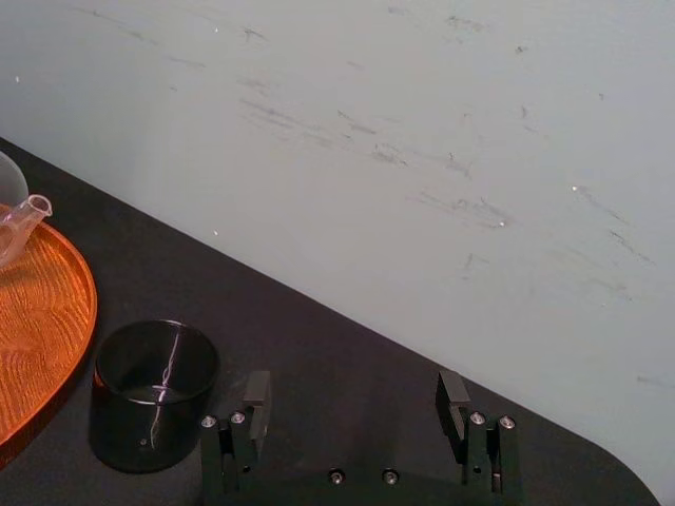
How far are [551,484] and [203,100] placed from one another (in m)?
0.47

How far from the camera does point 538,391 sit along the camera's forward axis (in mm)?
407

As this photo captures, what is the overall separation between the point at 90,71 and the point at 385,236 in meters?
0.37

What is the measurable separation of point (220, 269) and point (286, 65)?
20.9 cm

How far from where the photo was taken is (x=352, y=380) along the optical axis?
35.7cm

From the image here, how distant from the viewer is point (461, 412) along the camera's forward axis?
0.521ft

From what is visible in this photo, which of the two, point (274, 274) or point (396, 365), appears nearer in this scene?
point (396, 365)

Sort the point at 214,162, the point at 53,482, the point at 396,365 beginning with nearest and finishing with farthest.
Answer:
1. the point at 53,482
2. the point at 396,365
3. the point at 214,162

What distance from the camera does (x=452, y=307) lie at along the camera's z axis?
406mm

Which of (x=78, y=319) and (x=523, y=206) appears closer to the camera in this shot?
(x=78, y=319)

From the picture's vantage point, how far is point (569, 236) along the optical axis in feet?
1.16

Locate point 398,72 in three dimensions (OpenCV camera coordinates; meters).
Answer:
(0.049, -0.159, 0.351)

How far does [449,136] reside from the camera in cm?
35.5

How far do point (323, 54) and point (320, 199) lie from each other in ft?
0.43

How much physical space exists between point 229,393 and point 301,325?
0.11 m

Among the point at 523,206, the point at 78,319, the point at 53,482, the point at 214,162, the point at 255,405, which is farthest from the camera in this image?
the point at 214,162

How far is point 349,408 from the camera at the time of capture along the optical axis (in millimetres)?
327

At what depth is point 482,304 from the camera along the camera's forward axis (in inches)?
15.59

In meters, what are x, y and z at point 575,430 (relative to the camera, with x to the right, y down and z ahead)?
(0.234, 0.170, 0.409)

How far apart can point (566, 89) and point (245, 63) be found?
11.01 inches

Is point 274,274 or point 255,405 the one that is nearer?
point 255,405

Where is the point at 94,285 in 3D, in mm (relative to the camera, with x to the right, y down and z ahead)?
(-191, 20, 320)

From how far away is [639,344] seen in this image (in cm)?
36.4
